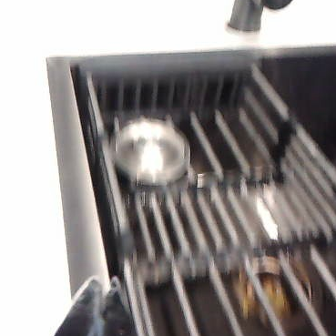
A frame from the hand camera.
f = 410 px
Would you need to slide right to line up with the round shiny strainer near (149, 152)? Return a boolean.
True
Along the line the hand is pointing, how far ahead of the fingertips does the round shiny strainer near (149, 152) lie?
Approx. 30.0 cm
